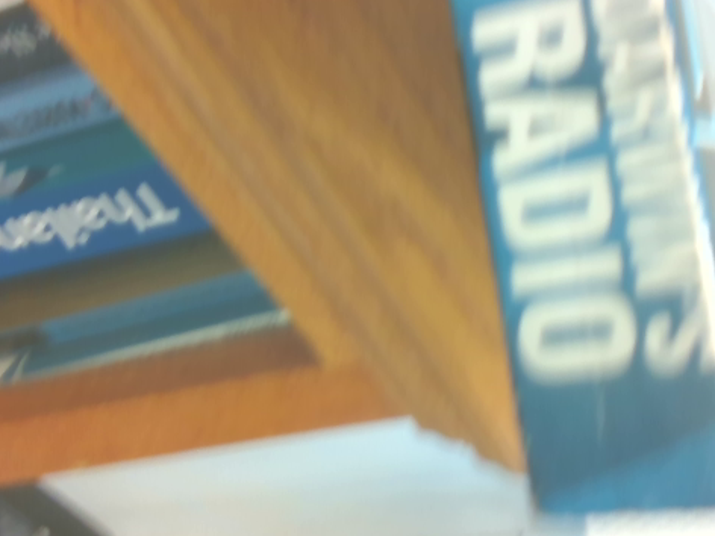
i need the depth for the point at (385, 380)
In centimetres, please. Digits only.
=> 28.8
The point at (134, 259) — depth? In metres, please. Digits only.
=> 0.344
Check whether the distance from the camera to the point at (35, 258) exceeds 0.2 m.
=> Yes.
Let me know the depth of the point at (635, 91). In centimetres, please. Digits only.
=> 11.6
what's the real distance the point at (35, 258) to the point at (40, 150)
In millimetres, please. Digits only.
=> 43
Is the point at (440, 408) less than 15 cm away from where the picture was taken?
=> No.
